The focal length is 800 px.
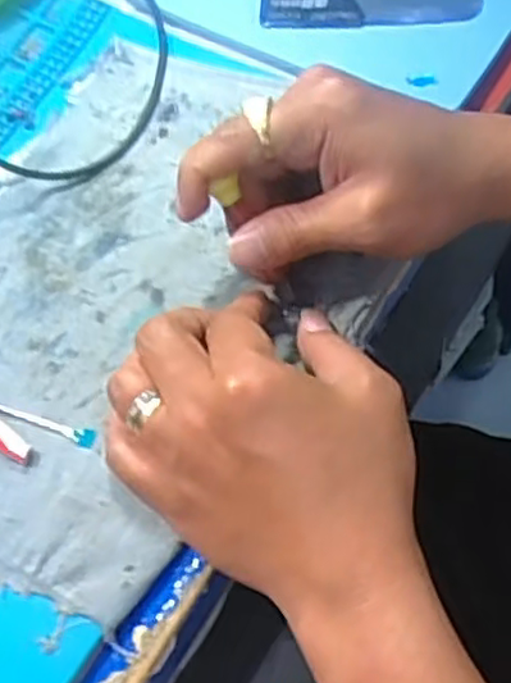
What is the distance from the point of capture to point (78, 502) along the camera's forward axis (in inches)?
13.43

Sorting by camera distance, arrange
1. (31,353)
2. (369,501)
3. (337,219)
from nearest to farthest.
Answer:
(369,501)
(337,219)
(31,353)

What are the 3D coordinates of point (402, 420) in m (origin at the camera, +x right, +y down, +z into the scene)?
(0.058, 0.032, 0.312)

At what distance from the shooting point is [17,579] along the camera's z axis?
0.329m

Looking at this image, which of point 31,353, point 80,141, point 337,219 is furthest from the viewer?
point 80,141

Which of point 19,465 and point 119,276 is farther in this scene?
point 119,276

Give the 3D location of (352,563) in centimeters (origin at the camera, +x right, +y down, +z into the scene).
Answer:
(3.5, 8.0, 28.2)

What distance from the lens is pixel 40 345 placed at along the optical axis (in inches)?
15.16

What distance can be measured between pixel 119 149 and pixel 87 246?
58mm

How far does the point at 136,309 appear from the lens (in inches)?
15.26

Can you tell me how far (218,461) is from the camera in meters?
0.302

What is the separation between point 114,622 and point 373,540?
0.370 ft

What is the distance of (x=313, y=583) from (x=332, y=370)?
8.9 centimetres

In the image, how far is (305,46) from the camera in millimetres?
469

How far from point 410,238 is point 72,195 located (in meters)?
0.179

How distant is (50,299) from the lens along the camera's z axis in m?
0.395

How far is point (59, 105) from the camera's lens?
453mm

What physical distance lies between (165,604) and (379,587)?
0.319 ft

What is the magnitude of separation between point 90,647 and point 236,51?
315 mm

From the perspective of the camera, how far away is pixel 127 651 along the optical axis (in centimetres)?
31.9

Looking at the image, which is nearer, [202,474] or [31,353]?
[202,474]

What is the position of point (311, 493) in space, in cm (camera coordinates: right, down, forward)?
(2.1, 5.6, 29.0)

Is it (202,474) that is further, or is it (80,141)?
(80,141)
